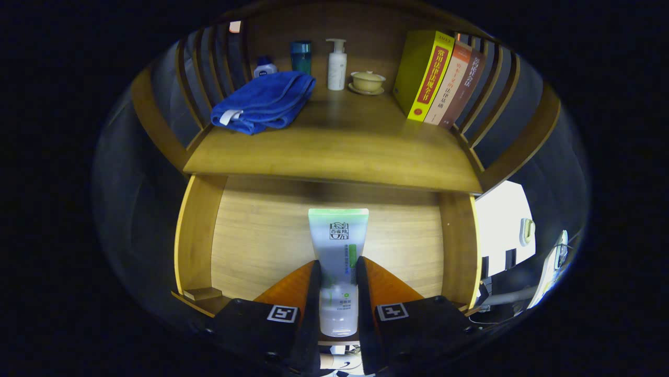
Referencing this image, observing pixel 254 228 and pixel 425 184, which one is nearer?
pixel 425 184

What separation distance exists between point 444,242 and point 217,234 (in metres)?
0.57

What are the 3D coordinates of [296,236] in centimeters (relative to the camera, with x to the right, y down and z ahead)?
(-9.3, 10.0, 34.8)

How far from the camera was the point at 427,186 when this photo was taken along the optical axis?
28.1cm

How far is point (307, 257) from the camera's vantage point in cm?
33.3

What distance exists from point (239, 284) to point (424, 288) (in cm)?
44.4

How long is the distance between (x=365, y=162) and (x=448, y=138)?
26.4 centimetres

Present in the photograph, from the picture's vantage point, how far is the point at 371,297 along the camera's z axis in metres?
0.07

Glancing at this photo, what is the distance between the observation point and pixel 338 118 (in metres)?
0.36

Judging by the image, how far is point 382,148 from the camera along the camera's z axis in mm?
320

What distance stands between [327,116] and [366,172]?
19.6cm

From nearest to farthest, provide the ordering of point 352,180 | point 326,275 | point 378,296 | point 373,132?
point 378,296 < point 326,275 < point 352,180 < point 373,132

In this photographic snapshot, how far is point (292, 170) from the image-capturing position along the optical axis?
0.919 feet

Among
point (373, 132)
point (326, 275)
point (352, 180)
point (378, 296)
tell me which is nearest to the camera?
point (378, 296)

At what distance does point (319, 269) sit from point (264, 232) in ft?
0.92

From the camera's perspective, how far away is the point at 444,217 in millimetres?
365

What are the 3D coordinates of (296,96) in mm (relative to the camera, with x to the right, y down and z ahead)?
(-89, -232, 285)

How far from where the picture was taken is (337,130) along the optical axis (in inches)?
13.26

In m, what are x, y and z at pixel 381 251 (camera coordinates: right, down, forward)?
(0.089, 0.138, 0.341)

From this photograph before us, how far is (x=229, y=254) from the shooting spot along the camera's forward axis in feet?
1.08

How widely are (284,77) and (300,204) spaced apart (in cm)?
36.6

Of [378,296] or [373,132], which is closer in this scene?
[378,296]
